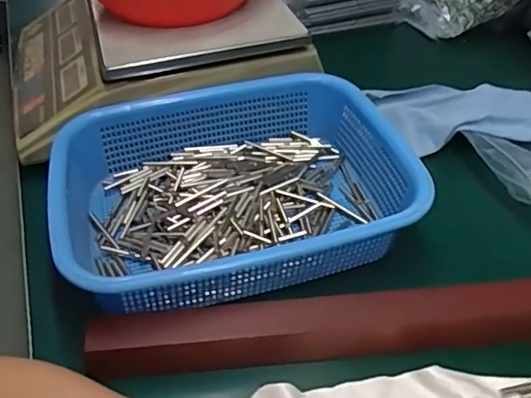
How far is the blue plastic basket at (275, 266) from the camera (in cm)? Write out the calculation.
Endpoints: (47, 230), (421, 160)
Actual size ~ 33.0 cm
Size in the image = sqrt((421 - 47)**2 + (230 - 160)**2) = 380 px
Focal length ~ 520 px
Depth = focal length * actual size / size in the image = 520 * 33.0 / 380 = 45.2 cm
